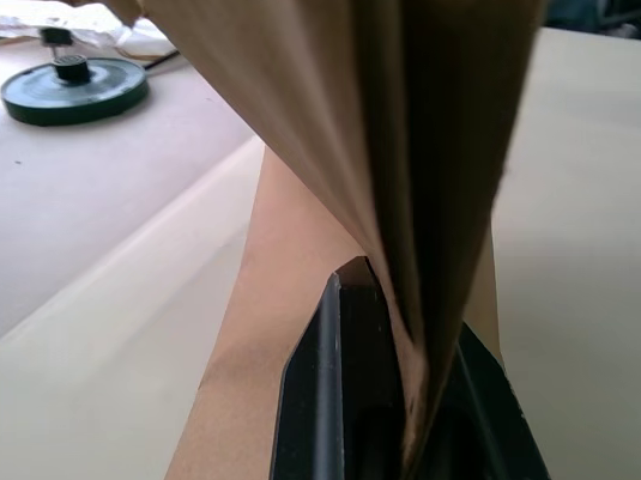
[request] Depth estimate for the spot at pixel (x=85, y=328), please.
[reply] 216 millimetres.
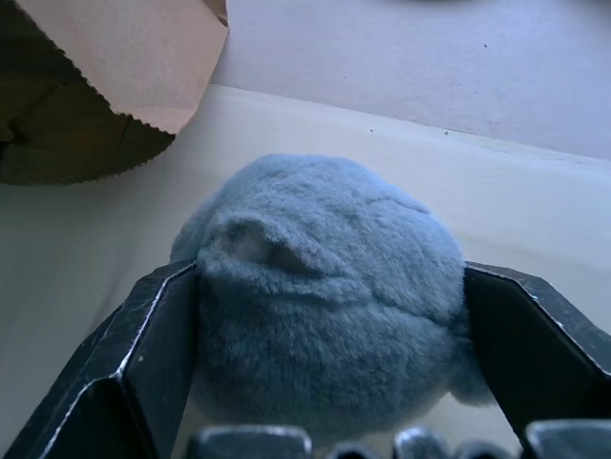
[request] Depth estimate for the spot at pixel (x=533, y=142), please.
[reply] 159 millimetres.
